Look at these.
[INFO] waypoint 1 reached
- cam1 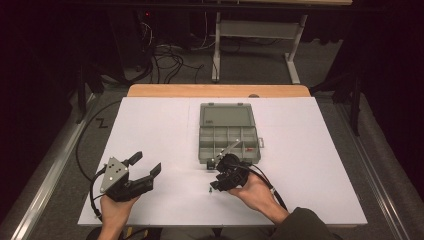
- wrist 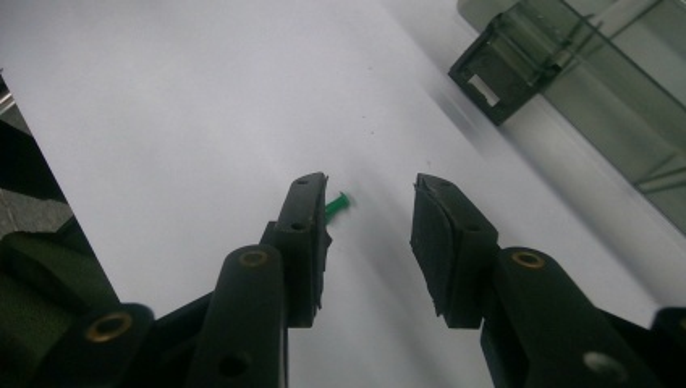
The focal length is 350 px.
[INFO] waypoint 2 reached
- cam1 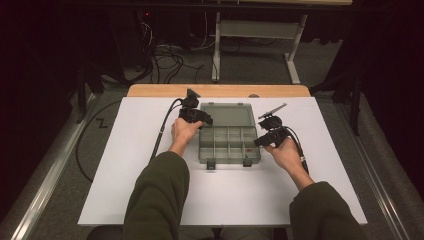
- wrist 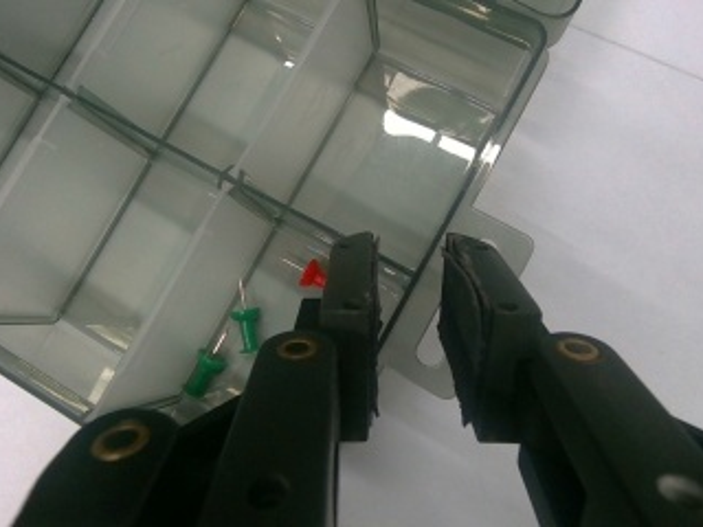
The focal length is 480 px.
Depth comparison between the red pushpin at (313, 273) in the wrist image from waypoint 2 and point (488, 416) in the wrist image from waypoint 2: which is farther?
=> The red pushpin at (313, 273) in the wrist image from waypoint 2 is the more distant one.
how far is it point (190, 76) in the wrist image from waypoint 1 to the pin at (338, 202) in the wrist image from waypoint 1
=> Around 3.6 inches, point to point.
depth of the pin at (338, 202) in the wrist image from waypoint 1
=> I'd say 5.4 inches.
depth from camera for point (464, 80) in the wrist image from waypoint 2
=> Close to 5.8 inches.
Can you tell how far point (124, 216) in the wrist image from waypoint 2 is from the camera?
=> Point (124, 216) in the wrist image from waypoint 2 sits about 6.2 inches away.
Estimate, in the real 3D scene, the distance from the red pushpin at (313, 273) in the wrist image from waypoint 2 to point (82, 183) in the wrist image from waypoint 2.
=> Estimated: 2.7 inches.
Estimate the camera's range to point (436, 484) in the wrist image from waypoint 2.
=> Estimated at 5.3 inches.
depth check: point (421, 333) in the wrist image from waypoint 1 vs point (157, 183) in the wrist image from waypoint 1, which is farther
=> Point (157, 183) in the wrist image from waypoint 1 sits farther back.
